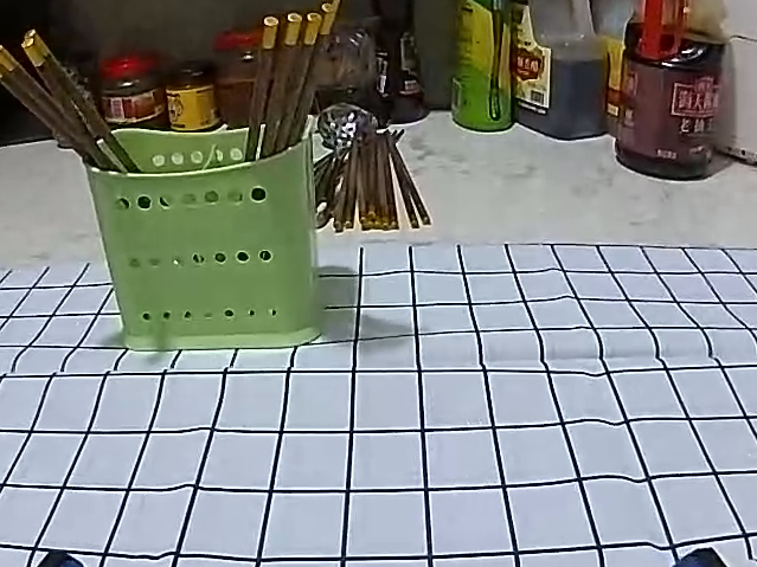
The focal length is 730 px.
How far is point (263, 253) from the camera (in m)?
0.447
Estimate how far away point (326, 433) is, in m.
0.405
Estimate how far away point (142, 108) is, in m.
0.870
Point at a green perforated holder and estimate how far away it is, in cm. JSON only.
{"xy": [205, 236], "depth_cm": 43.8}
